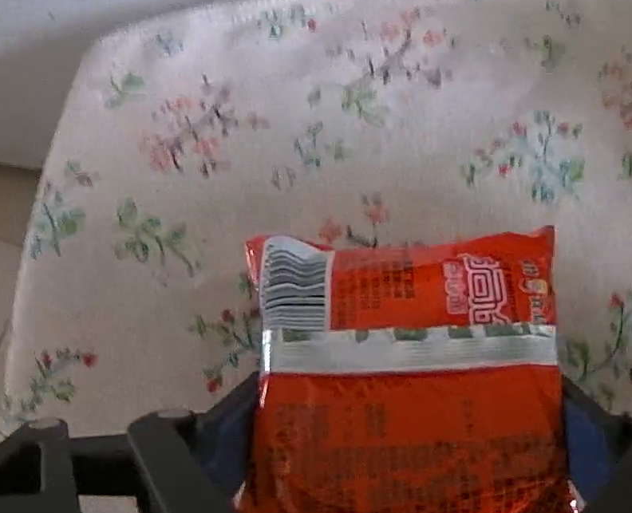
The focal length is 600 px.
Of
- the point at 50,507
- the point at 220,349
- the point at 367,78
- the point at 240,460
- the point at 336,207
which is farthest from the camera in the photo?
the point at 367,78

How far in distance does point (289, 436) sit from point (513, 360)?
51mm

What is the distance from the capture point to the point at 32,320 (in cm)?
20.0

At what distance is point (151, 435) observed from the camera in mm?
93

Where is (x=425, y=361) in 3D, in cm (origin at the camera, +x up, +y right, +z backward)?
(-2.2, 2.3, -12.4)

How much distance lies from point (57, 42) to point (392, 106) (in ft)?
0.92

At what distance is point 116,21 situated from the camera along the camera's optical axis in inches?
13.72

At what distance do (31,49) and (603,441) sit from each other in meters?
0.44

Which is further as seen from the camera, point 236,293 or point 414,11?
point 414,11

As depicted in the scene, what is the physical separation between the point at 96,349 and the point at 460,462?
0.13 metres

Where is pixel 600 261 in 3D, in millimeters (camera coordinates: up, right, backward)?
(-2, 96, -186)

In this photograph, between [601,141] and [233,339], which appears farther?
[601,141]

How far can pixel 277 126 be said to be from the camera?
0.766 ft

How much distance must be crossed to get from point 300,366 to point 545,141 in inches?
5.68

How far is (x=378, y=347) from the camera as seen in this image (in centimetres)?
12.7

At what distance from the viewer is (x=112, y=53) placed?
0.894 feet

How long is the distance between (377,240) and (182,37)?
152mm

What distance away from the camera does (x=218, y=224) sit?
211mm

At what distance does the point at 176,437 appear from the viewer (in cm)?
9.4

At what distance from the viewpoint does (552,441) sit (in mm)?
111

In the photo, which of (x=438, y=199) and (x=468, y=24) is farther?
(x=468, y=24)

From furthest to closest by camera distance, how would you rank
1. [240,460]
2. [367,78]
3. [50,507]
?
[367,78] > [240,460] > [50,507]

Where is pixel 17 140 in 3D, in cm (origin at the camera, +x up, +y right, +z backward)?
(10.9, -29.7, -52.4)
